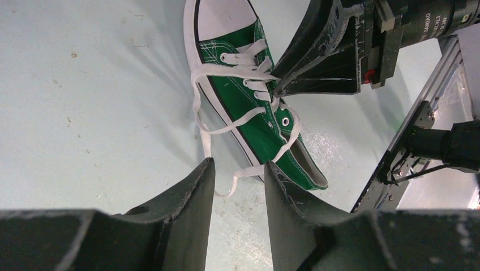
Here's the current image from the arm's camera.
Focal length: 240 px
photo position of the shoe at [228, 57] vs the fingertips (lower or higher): higher
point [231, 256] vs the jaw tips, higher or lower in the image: lower
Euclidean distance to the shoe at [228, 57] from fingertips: 5.1 inches
